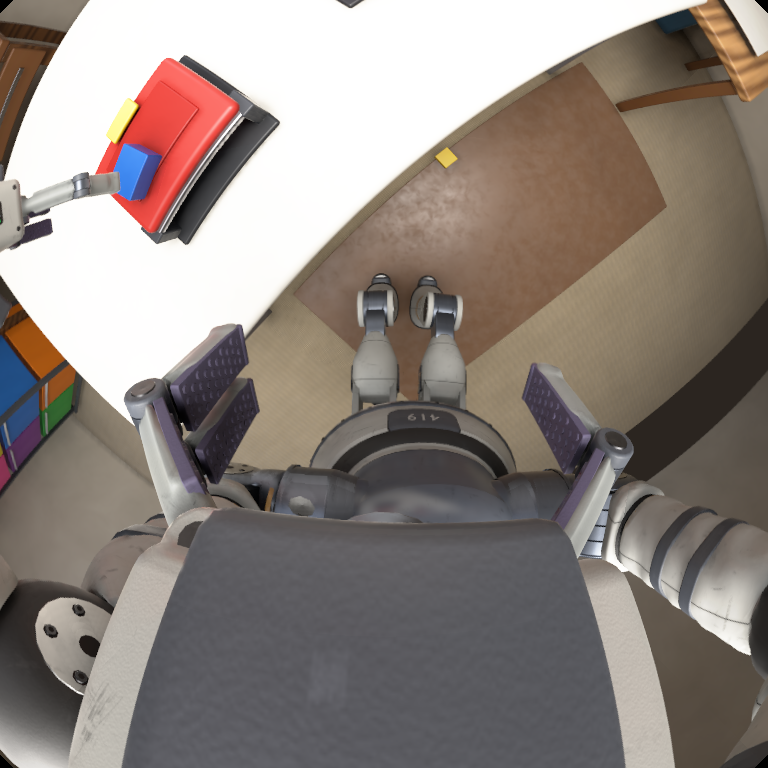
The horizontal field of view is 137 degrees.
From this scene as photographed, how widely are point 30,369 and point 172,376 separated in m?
1.926

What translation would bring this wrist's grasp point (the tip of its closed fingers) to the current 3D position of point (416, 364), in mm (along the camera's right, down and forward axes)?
(132, -76, 1183)

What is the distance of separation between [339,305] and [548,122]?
1.066 m

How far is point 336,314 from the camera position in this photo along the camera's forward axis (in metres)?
1.208

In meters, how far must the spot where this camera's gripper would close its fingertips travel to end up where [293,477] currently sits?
0.209

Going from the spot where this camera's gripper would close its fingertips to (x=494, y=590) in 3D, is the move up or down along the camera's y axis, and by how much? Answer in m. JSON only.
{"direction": "down", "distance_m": 0.018}

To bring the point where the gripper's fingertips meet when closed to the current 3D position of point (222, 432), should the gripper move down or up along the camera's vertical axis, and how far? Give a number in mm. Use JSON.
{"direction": "down", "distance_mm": 22}

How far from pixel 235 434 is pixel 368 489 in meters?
0.199

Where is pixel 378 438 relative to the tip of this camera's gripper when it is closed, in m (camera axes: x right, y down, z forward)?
(-0.009, 0.070, 0.251)

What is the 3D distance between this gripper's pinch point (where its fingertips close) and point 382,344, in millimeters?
585

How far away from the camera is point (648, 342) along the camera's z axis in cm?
120.4

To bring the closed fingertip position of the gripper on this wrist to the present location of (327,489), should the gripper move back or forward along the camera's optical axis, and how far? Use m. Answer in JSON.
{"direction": "forward", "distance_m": 0.152}

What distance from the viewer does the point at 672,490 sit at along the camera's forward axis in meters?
1.556

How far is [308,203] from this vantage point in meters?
0.359

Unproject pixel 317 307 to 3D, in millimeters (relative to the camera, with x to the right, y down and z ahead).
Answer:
(-255, -294, 1194)

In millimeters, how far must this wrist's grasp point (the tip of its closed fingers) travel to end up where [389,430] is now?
267

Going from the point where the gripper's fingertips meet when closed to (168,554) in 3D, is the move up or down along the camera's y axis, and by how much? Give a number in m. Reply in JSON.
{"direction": "down", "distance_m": 0.030}

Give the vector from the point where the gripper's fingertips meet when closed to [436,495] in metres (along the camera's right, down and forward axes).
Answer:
(0.043, 0.100, 0.132)

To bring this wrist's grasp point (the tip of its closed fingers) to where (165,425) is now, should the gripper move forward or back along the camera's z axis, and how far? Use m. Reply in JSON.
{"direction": "back", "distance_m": 0.066}

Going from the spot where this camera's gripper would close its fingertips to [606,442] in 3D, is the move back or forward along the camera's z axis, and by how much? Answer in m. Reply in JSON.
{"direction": "back", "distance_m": 0.050}
